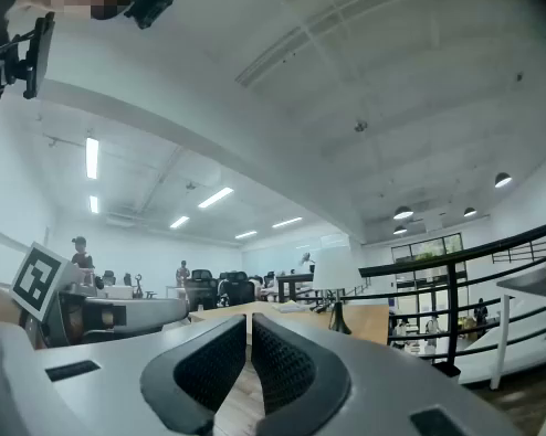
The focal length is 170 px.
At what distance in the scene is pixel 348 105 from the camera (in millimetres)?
2516

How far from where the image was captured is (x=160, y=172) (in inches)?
130.51

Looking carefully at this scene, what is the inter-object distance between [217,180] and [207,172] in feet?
1.228

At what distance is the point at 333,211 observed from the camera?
3.717 m

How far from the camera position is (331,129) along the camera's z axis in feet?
9.914

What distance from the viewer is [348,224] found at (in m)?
4.786

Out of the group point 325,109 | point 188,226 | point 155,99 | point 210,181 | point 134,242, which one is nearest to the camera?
point 155,99

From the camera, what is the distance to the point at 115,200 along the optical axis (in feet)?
12.877

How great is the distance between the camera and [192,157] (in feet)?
10.300

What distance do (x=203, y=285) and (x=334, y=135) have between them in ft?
11.748

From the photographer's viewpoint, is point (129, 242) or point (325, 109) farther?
point (129, 242)

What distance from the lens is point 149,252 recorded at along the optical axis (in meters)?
5.147

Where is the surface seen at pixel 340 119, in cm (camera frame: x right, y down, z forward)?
(126.2, -178.4, 280.4)

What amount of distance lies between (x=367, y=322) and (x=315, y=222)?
5.961 meters

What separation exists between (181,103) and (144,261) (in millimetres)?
5987

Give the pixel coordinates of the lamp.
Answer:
(338, 289)

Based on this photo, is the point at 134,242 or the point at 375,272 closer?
the point at 375,272

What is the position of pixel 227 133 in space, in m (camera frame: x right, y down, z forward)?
(-0.438, -0.864, 1.558)
